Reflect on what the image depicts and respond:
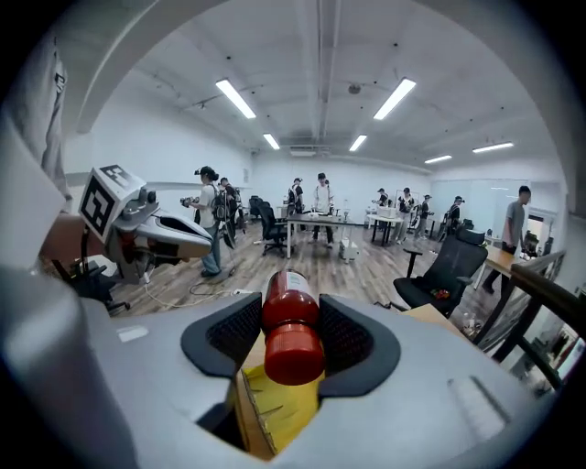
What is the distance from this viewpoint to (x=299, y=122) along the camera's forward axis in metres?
3.743

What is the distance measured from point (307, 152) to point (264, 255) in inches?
172.14

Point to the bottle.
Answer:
[290,333]

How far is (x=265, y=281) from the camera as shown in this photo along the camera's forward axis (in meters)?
1.966

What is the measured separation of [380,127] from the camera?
3465 millimetres

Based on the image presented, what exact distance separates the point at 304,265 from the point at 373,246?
2.173 metres

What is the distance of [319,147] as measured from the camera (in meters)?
4.968

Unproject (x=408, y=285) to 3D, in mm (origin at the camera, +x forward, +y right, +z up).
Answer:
(1040, 1112, -528)

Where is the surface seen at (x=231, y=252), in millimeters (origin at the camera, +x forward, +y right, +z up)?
(2891, -1346, -492)

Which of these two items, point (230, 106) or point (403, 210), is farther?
point (403, 210)

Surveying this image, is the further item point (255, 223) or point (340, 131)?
point (255, 223)

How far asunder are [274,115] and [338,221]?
3.568m

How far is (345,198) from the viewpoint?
5593 mm

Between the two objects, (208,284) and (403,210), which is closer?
(208,284)

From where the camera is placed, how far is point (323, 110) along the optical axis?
9.667 ft

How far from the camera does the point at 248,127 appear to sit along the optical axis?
386.1cm

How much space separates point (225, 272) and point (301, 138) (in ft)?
17.466

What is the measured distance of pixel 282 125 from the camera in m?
3.904
